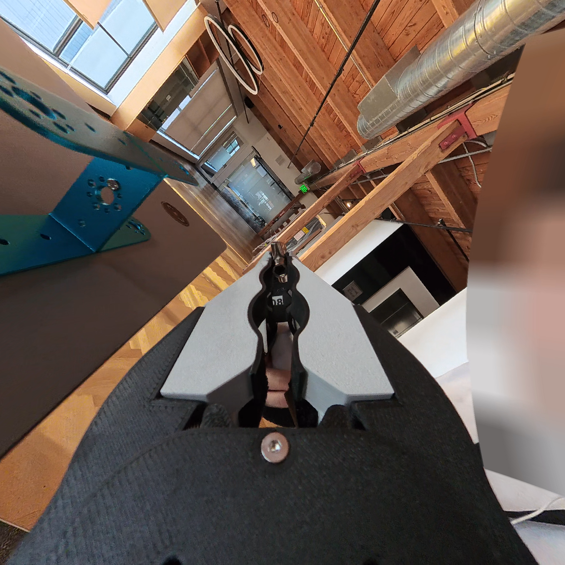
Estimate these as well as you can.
the point at (413, 179) vs the point at (384, 160) nearer: point at (413, 179)
the point at (453, 176) vs the point at (282, 283) nearer: point at (282, 283)
the point at (136, 311) vs the point at (316, 107) nearer: point at (136, 311)
range to the point at (213, 351) (metres): 0.08
range the point at (136, 311) to the point at (384, 160) (metres): 3.98
